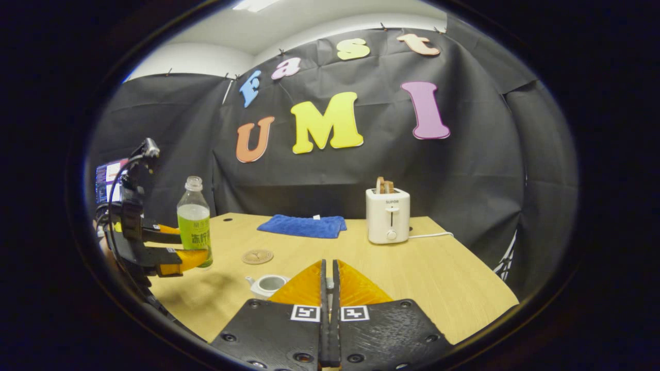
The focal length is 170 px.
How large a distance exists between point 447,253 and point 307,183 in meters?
0.63

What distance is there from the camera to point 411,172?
0.58 meters

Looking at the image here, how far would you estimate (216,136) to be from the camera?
1016 millimetres

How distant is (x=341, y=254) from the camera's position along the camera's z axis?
40.2 centimetres

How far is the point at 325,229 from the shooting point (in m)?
0.58

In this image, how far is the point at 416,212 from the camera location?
62.3cm

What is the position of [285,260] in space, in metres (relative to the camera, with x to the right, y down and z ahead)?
(-0.117, 0.204, 0.371)

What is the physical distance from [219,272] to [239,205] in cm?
74.7

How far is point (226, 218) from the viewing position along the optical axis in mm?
765

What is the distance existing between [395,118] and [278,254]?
2.237ft

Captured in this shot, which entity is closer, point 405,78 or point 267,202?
point 405,78

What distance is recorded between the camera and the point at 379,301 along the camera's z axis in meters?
0.07

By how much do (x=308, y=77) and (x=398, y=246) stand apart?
102.4 centimetres

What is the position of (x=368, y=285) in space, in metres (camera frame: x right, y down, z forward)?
(0.026, 0.074, 0.093)

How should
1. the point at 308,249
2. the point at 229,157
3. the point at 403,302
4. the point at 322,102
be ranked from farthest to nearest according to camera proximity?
1. the point at 229,157
2. the point at 322,102
3. the point at 308,249
4. the point at 403,302

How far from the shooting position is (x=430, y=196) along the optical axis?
1.892 feet

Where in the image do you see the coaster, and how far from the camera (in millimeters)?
(257, 256), 372 millimeters

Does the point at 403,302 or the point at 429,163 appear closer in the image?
the point at 403,302

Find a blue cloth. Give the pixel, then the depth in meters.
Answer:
(303, 226), 0.614 meters
